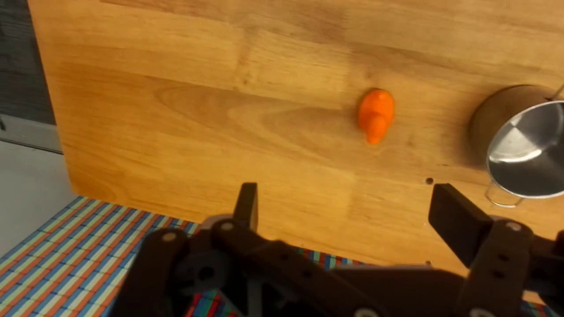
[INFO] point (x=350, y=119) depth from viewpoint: 376 mm.
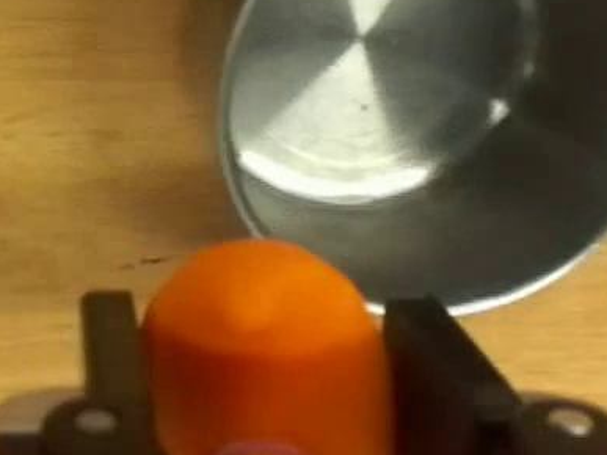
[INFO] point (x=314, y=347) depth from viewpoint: 152 mm.
